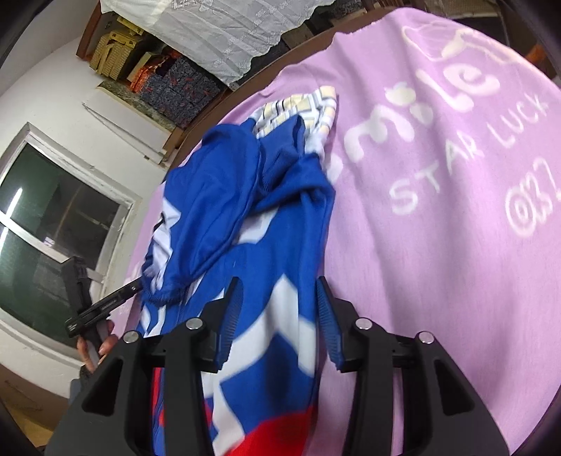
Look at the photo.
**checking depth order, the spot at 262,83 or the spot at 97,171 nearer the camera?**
The spot at 262,83

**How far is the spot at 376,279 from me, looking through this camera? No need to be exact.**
About 10 cm

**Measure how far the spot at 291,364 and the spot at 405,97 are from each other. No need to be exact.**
About 22 cm

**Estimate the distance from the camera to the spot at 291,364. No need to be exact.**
About 10 cm

